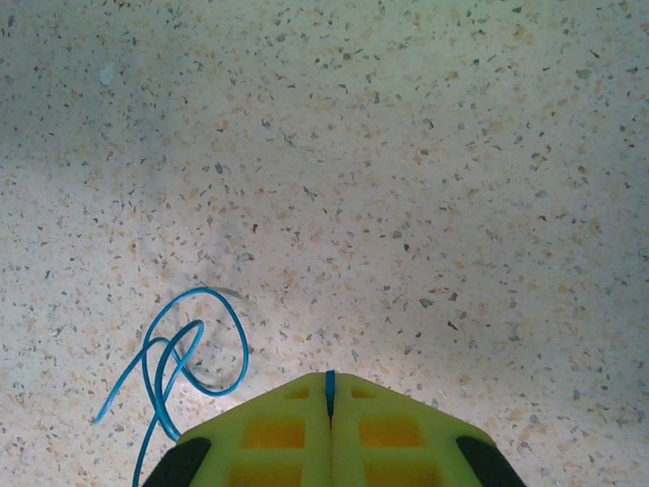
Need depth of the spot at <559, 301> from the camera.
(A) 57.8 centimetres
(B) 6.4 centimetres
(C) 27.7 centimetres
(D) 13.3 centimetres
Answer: (D)
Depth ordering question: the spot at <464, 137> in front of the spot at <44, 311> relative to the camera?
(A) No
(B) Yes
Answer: (B)
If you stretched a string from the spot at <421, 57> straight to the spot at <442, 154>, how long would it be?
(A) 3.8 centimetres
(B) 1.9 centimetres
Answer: (A)
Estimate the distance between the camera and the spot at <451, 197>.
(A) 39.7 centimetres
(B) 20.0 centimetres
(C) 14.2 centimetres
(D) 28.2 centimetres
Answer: (C)
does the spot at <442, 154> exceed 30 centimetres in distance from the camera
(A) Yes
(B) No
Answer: (B)
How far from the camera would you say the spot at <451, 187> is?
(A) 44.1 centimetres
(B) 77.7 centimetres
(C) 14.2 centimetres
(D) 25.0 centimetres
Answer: (C)
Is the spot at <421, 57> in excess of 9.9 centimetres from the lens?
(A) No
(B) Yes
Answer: (B)
